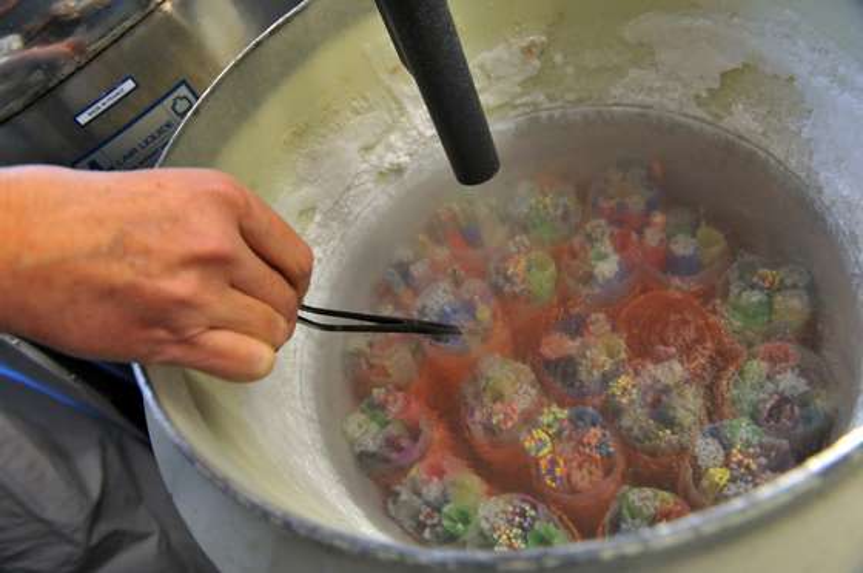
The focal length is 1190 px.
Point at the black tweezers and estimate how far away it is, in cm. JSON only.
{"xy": [375, 324], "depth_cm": 83.0}
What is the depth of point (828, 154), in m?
0.813
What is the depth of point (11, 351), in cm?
94.2
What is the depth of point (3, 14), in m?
0.805
